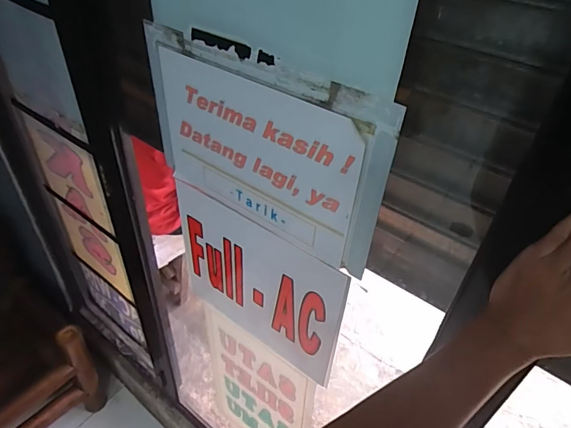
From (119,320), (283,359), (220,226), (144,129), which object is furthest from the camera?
(119,320)

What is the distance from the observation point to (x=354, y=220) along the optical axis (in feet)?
1.614

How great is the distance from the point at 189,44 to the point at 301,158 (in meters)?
0.207

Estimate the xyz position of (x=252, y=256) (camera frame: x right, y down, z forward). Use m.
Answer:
(-0.055, 0.071, 0.674)

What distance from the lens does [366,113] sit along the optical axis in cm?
41.1

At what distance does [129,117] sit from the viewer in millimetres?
896

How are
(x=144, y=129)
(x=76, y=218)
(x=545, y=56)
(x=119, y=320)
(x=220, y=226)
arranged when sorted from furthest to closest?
(x=119, y=320) → (x=76, y=218) → (x=144, y=129) → (x=220, y=226) → (x=545, y=56)

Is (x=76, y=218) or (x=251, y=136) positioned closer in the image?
(x=251, y=136)

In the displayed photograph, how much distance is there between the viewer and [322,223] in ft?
1.716

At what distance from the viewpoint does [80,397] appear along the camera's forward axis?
4.452 ft

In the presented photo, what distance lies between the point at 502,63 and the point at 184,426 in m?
1.372

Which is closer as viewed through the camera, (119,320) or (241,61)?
(241,61)

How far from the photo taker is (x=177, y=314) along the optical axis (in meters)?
1.741

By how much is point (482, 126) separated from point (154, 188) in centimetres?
102.3

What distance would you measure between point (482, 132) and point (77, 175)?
933 mm

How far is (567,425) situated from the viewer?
1.492m

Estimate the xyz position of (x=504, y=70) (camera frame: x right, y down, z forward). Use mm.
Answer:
(230, -150, 429)

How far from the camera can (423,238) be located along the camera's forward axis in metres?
0.608

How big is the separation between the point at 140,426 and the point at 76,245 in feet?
2.503

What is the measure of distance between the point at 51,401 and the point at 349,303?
45.51 inches

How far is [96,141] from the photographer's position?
0.796 m

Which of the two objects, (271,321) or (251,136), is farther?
(271,321)

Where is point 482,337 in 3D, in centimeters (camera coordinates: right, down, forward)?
(17.7, 11.1, 36.8)
